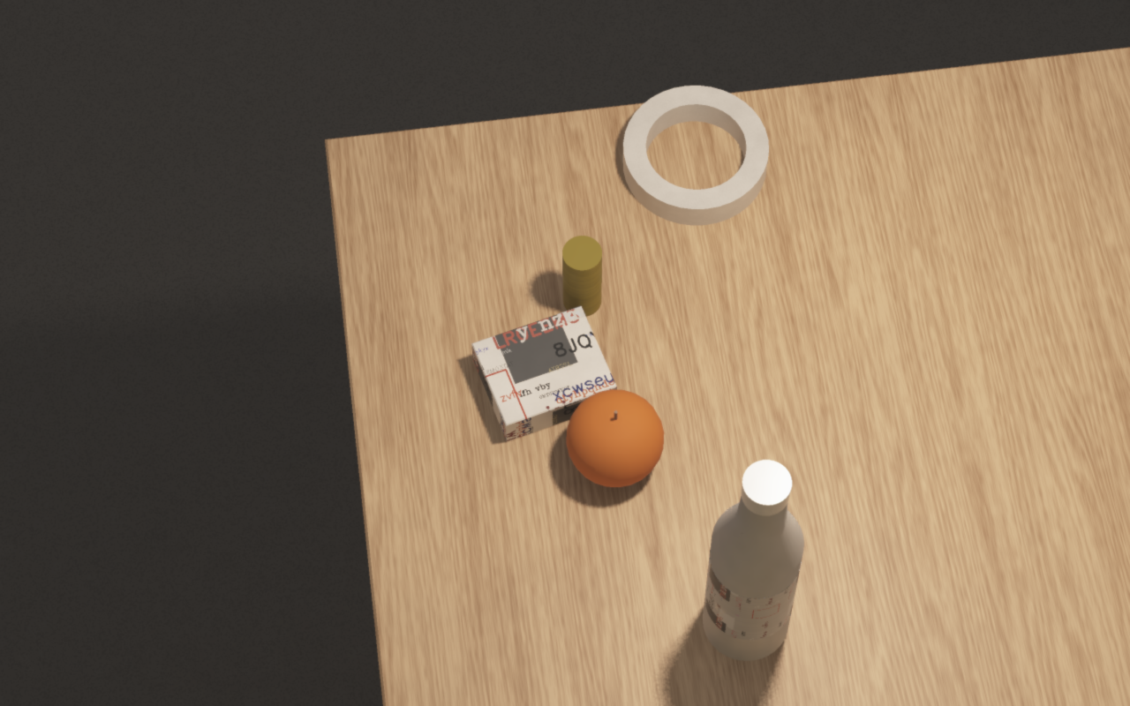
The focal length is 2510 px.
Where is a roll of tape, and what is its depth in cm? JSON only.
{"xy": [695, 110], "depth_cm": 192.2}
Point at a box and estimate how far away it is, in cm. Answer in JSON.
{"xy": [541, 371], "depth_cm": 180.6}
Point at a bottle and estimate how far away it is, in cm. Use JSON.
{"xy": [754, 567], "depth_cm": 160.0}
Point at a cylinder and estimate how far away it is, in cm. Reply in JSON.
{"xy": [582, 274], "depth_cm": 180.1}
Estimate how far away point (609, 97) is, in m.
2.937
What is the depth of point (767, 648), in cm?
172.0
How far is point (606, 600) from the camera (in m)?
1.754
